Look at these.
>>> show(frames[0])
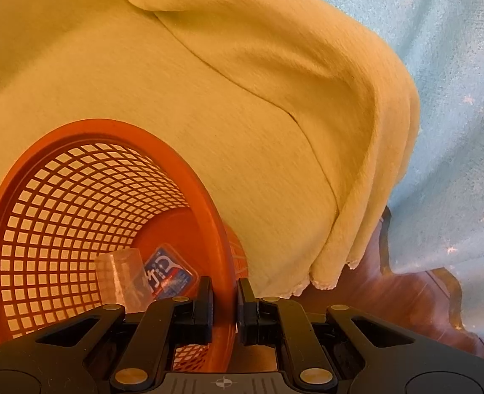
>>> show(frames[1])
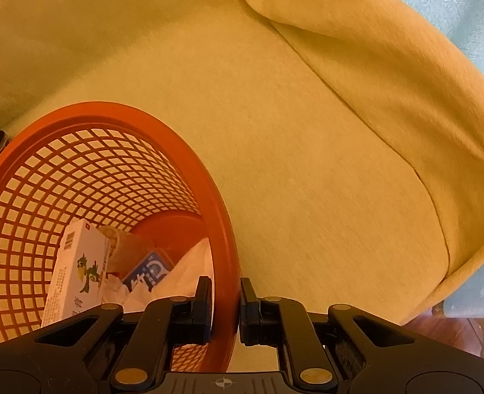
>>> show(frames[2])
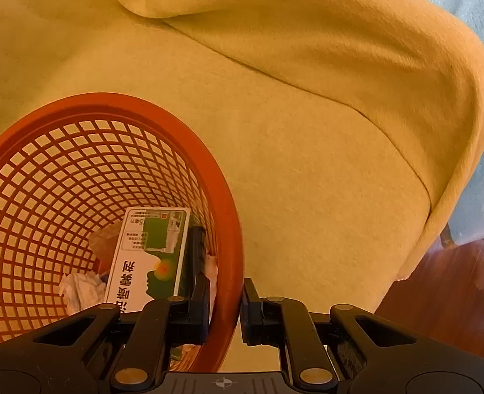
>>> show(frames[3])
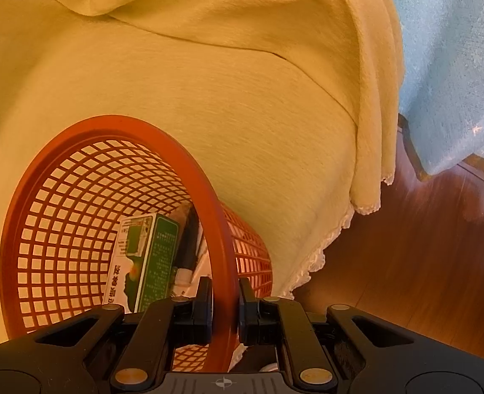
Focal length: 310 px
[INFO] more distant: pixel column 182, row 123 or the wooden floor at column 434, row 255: The wooden floor at column 434, row 255.
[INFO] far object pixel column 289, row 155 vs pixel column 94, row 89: Pixel column 94, row 89.
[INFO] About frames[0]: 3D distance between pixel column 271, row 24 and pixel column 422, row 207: 41.1 centimeters.
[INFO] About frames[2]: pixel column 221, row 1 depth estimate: 31.7 centimeters.
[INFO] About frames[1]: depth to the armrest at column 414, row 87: 31.3 centimeters.
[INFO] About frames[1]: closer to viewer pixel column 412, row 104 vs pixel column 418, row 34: Pixel column 418, row 34.
